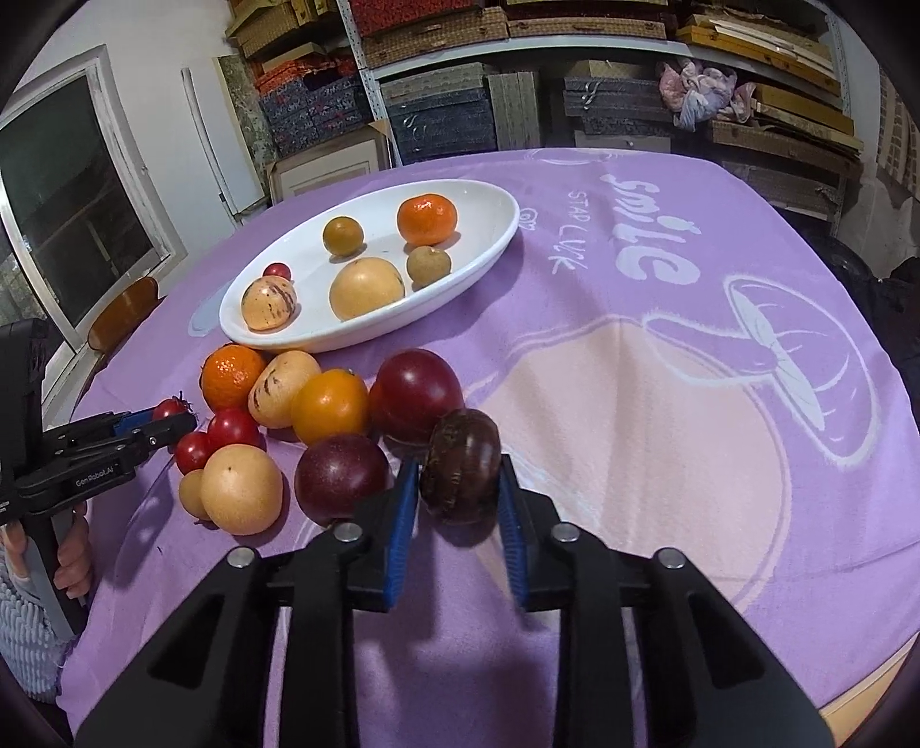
- Of the purple cloth @ [662, 403] and the dark brown fruit @ [460, 466], which lies nearer to the camera?
= dark brown fruit
- Planning a pinch grasp on the dark brown fruit @ [460, 466]: how wide is it? (Unit: cm)
= 2.5
- The dark brown fruit @ [460, 466], length end to end? (Unit: cm)
= 3.9
